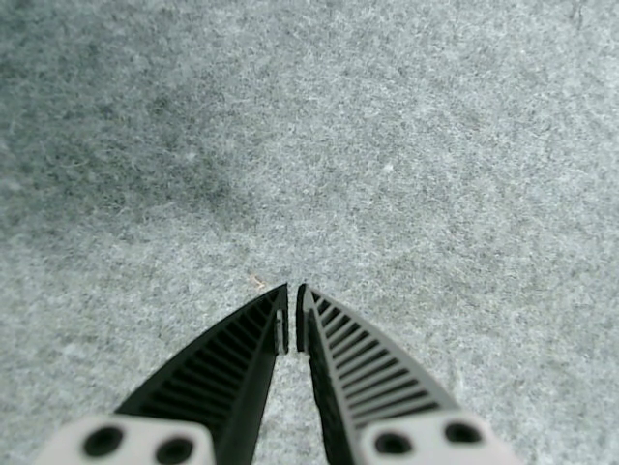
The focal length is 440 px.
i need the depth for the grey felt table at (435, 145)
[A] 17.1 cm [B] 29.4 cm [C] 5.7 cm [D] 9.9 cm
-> [A] 17.1 cm
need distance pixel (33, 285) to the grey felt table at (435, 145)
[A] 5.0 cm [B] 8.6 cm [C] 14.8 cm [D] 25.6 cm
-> [C] 14.8 cm
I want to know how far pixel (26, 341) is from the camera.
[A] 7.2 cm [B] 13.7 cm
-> [B] 13.7 cm
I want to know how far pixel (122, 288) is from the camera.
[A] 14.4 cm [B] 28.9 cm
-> [A] 14.4 cm
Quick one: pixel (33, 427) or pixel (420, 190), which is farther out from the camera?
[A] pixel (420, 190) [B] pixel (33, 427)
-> [A] pixel (420, 190)
